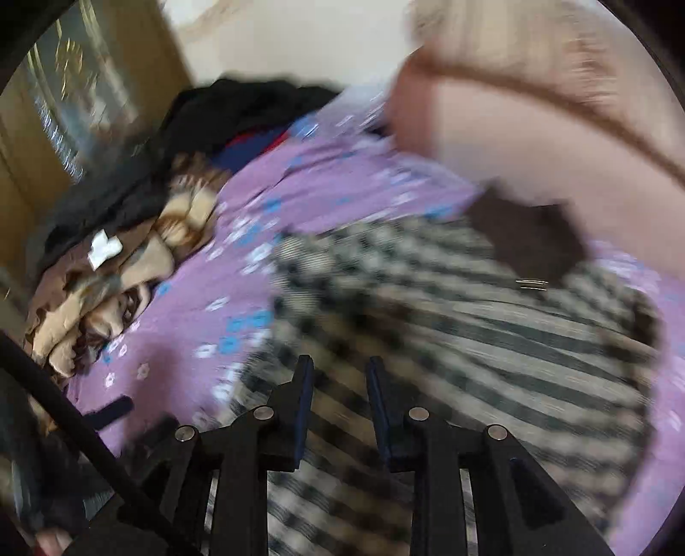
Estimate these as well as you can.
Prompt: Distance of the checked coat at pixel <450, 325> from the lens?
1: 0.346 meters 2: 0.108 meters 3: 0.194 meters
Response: 3

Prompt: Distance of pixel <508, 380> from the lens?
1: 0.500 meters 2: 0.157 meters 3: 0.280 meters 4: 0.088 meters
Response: 2

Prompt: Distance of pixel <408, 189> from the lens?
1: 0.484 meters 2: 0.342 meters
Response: 2

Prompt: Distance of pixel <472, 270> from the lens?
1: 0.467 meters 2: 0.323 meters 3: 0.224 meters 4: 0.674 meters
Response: 3

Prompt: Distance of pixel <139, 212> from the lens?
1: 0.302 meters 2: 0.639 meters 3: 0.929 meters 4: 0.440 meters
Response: 1

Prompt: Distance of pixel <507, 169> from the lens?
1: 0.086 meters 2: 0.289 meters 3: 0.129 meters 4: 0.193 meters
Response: 2

